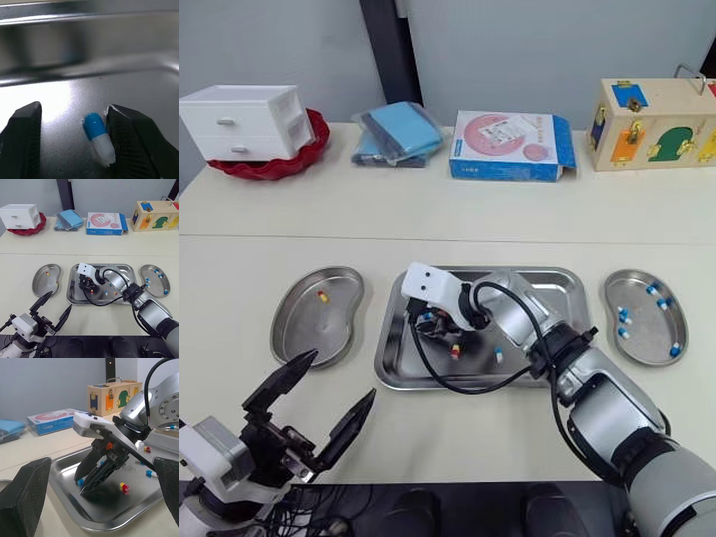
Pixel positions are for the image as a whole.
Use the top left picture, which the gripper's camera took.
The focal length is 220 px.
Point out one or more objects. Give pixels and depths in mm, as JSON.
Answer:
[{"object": "blue-white capsule", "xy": [97, 137], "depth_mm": 98}]

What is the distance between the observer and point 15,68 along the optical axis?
10.7 centimetres

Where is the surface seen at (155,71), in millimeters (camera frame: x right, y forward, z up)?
(36, 127, 10)

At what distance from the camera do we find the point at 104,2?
103 millimetres

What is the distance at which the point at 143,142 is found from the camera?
68 mm

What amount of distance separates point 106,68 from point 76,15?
3.5 cm

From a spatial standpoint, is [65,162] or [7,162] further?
[65,162]

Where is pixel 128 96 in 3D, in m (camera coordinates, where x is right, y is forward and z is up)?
(0.020, 0.120, -0.004)

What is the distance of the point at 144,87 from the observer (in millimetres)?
124

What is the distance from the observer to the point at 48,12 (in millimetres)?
96

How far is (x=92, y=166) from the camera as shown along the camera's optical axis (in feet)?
0.33

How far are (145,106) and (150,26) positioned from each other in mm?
40

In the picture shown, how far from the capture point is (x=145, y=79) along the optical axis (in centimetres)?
12.6

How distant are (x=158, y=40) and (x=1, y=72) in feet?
0.27

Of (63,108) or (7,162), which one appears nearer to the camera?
(7,162)

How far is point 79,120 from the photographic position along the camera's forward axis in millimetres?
109

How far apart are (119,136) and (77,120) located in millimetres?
29
